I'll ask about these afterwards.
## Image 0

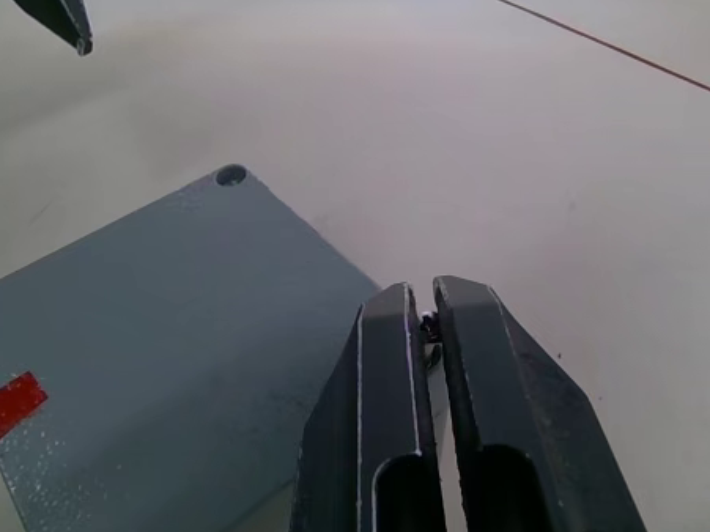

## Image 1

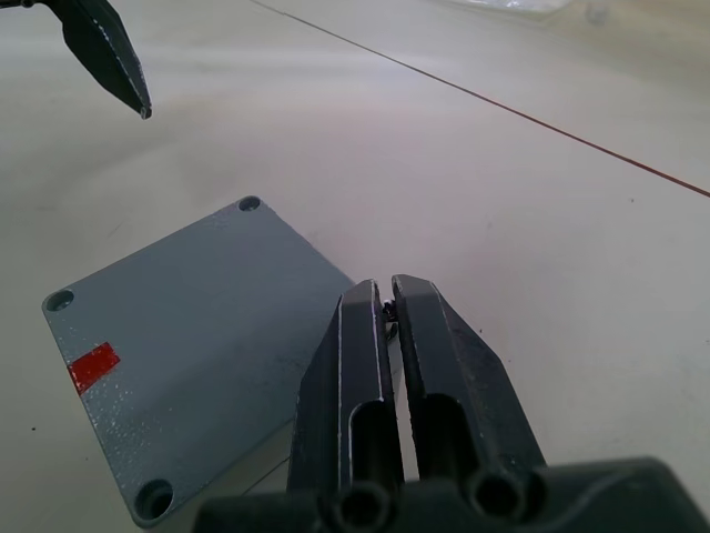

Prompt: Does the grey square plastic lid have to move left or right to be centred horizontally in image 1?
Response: right

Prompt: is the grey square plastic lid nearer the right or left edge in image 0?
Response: left

